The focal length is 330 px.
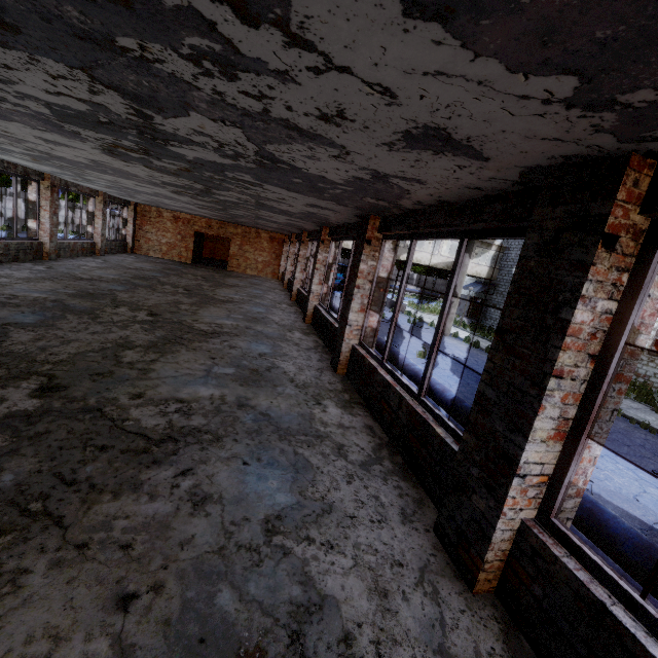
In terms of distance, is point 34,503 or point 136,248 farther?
point 136,248

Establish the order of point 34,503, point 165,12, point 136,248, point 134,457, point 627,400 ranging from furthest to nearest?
point 136,248 > point 627,400 > point 134,457 > point 34,503 > point 165,12

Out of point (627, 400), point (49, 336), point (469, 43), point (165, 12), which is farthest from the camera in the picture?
point (627, 400)

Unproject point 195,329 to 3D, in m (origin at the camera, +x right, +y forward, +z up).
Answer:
(-3.19, 7.88, -0.01)

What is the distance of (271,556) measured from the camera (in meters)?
2.52

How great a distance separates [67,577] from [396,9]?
11.4 feet

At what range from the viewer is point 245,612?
211 centimetres

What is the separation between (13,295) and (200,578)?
872 centimetres

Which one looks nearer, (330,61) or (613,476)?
(330,61)

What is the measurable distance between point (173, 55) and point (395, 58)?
1276 mm

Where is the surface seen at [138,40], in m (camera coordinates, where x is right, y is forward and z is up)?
(-1.03, 1.78, 1.56)

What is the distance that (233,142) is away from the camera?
3311 mm

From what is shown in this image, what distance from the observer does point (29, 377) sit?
4.31 m

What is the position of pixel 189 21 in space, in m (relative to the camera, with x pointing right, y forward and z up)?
(-0.64, 1.52, 1.42)

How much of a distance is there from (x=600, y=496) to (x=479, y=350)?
1355 cm

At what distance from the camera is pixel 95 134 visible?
4.21m

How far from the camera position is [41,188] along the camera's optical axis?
12258mm

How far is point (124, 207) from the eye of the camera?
20.7 metres

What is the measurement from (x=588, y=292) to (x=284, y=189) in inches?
180

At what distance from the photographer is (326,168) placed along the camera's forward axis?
3.56m

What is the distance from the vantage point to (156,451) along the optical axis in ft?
11.2

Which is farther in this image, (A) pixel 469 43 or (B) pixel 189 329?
(B) pixel 189 329

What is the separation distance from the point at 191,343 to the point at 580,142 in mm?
6695
